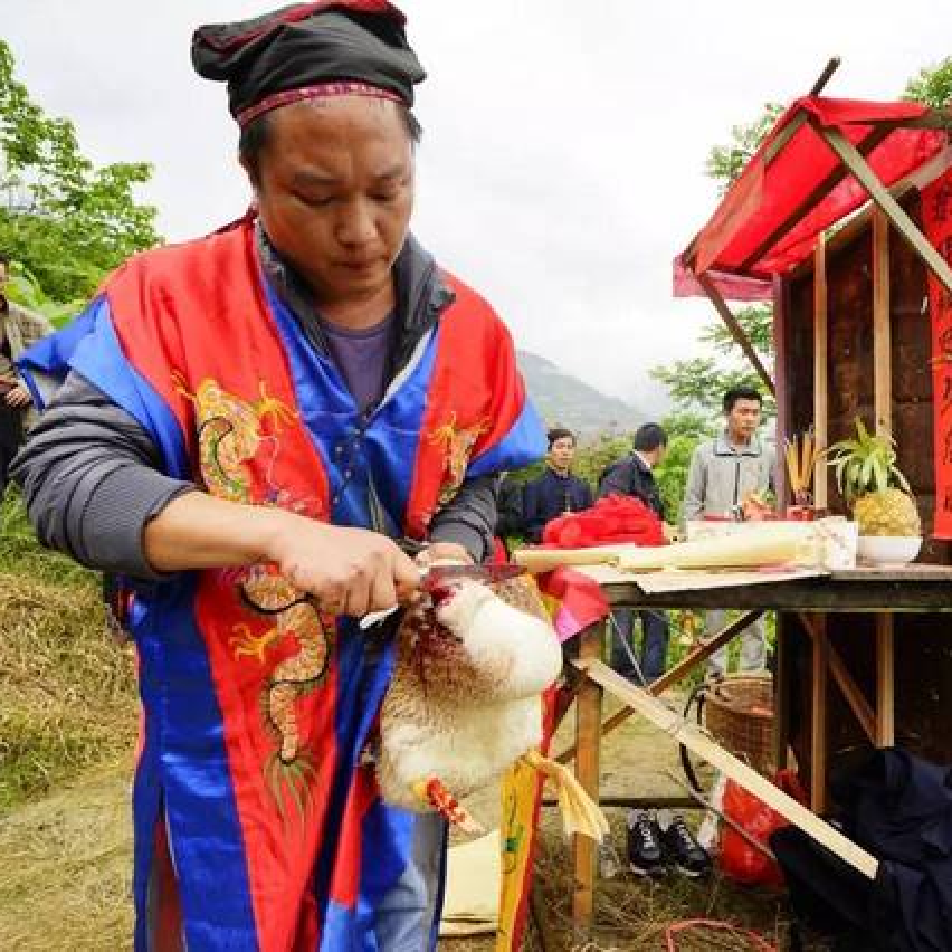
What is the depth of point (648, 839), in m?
3.715
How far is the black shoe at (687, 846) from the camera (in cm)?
375.1
